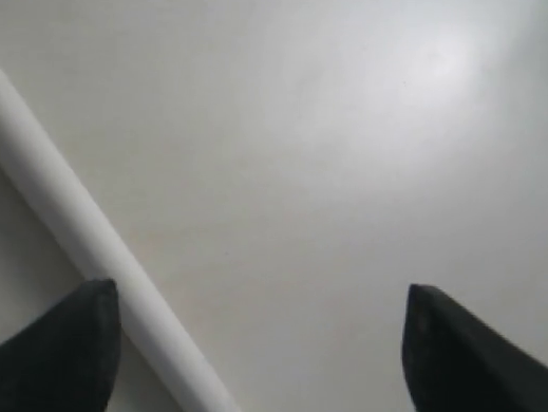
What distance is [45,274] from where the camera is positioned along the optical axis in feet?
0.46

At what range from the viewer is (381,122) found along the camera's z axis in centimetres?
22.1

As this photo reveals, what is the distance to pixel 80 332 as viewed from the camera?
96mm

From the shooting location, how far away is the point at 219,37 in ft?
0.57

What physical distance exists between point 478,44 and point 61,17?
0.677ft

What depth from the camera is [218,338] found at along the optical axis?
0.17 m

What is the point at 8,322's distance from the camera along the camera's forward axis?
135 millimetres

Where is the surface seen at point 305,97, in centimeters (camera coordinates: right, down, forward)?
(1.2, -4.1, 19.6)

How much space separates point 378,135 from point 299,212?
54mm

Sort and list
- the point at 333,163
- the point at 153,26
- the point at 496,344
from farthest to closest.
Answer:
the point at 333,163 → the point at 153,26 → the point at 496,344

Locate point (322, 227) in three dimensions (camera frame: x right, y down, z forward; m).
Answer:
(0.019, 0.008, 0.200)

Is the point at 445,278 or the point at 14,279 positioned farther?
the point at 445,278

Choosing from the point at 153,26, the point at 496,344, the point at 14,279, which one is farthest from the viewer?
the point at 153,26

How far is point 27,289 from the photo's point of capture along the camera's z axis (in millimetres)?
137

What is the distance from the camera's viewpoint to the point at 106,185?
15.0cm

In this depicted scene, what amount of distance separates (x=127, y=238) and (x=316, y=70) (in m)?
0.10

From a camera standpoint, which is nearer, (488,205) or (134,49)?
(134,49)

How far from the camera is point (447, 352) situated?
3.89 inches

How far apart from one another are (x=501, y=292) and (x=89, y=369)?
229 mm

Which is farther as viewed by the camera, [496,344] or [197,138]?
[197,138]

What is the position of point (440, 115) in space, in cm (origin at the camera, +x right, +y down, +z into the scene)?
(7.8, -4.3, 24.6)

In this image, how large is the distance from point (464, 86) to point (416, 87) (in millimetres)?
37

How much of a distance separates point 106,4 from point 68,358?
105 millimetres
